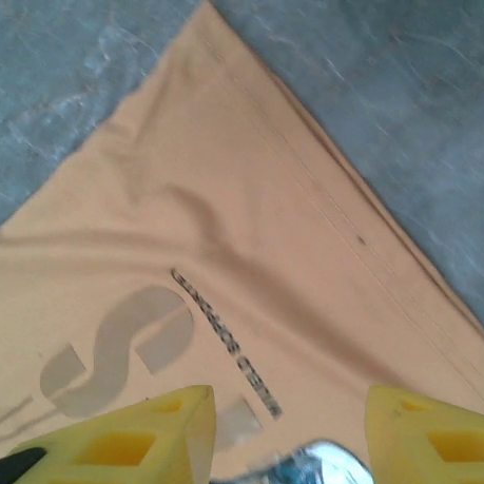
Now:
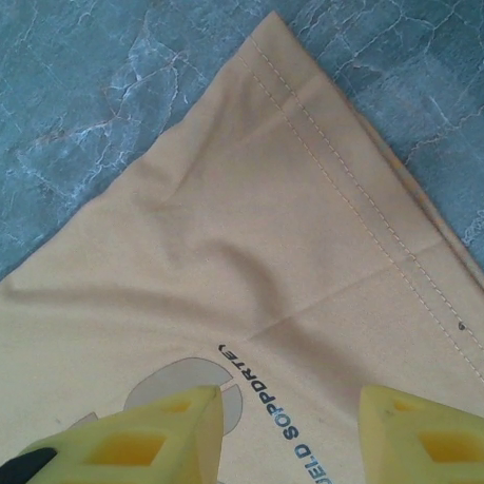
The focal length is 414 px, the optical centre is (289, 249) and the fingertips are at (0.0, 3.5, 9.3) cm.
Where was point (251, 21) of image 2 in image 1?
[190, 8]
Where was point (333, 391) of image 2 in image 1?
[267, 306]
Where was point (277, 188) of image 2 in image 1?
[215, 138]
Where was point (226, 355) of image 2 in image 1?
[178, 281]
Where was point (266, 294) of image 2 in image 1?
[210, 227]
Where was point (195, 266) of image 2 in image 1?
[152, 206]
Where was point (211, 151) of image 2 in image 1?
[162, 111]
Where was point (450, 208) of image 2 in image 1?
[347, 144]
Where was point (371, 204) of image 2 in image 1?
[288, 146]
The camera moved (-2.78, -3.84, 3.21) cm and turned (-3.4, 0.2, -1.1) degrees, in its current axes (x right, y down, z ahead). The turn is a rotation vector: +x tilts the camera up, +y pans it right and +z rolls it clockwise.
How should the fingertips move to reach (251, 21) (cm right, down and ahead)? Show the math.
Same point in image 1: (190, 8)
Lens distortion: small
With the camera's turn undone = (190, 8) rotated by (3.4, -0.2, 1.1) degrees = (190, -28)
Disparity in x = 190 - 251 = -61 px
Pixels from centre = 190 - 289 = -99 px
Depth = (focal length * move right - pixels from centre * move ahead) / disparity = (414 * (-2.78) - (-99) * 3.21) / (-61) = (-1150.92 - (-317.79)) / (-61) = -833.13 / (-61) = 13.7 cm
Right of the camera = (x - centre x) * depth / focal length = (251 - 289) * 13.7 / 414 = -1.3 cm
Down from the camera = (y - centre y) * depth / focal length = (21 - 249) * 13.7 / 414 = -7.5 cm
Offset = (right, down, depth) - fingertips = (-1.3, -7.5, 13.7) - (0.0, 3.5, 9.3) = (-1.3, -11.0, 4.4) cm
If I closed now, would that point be between the fingertips? no
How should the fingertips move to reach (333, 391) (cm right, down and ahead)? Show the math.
Same point in image 1: (267, 306)
Lens distortion: small
With the camera's turn undone = (267, 306) rotated by (3.4, -0.2, 1.1) degrees = (265, 281)
Disparity in y = 281 - 391 = -110 px
Pixels from centre = 281 - 249 = 32 px
Depth = (focal length * move down - pixels from centre * move ahead) / disparity = (414 * (-3.84) - 32 * 3.21) / (-110) = (-1589.76 - 102.72) / (-110) = -1692.48 / (-110) = 15.4 cm
Right of the camera = (x - centre x) * depth / focal length = (333 - 289) * 15.4 / 414 = 1.6 cm
Down from the camera = (y - centre y) * depth / focal length = (391 - 249) * 15.4 / 414 = 5.3 cm
Offset = (right, down, depth) - fingertips = (1.6, 5.3, 15.4) - (0.0, 3.5, 9.3) = (1.6, 1.8, 6.1) cm
If I closed now, would that point be between the fingertips? no
